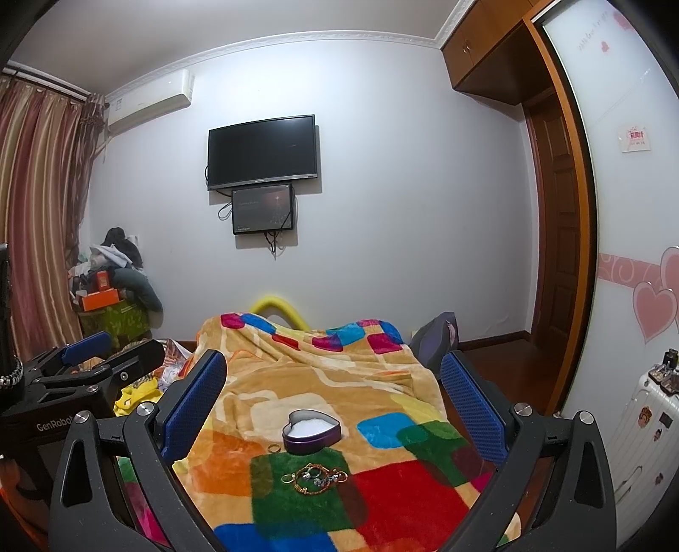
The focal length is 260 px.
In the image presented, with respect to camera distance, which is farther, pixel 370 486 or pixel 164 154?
pixel 164 154

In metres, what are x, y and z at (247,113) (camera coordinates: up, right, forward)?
(1.158, -0.572, 1.480)

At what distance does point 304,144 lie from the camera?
146.9 centimetres

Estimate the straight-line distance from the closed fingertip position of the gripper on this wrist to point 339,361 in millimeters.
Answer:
773

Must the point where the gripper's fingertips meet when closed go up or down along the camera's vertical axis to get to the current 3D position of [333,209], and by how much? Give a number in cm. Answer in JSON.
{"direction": "up", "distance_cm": 48.5}

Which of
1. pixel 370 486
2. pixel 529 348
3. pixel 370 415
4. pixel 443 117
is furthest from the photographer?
pixel 529 348

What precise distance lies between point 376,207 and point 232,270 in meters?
1.03

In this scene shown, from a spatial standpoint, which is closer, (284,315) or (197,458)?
(197,458)

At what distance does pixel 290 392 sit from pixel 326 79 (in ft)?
6.20

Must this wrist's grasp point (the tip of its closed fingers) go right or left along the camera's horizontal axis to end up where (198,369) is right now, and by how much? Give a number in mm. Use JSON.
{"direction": "left", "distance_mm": 57}

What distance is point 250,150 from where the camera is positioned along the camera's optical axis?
4.807 ft

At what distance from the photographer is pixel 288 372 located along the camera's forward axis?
0.62 m

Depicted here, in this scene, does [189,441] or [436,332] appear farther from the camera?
[436,332]

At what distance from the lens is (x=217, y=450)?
32.2 centimetres

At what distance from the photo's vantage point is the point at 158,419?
6.5 cm

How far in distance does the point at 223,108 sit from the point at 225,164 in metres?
0.48

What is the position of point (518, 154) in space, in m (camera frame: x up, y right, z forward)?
(1.028, 1.528, 1.539)

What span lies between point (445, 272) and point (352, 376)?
4.348ft

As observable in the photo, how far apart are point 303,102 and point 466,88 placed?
1.25 metres

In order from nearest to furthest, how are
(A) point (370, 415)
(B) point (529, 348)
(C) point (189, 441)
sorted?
1. (C) point (189, 441)
2. (A) point (370, 415)
3. (B) point (529, 348)

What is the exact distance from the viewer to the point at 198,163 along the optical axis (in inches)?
60.40

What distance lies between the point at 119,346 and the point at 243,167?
134.3cm

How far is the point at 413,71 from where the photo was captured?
1.43 metres

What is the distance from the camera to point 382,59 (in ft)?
4.62

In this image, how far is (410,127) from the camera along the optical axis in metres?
1.52

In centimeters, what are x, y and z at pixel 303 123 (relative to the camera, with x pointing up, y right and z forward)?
(99.2, -17.2, 144.2)

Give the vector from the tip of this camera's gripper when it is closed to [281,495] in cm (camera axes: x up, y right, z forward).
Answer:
(-26.0, -6.8, 13.8)
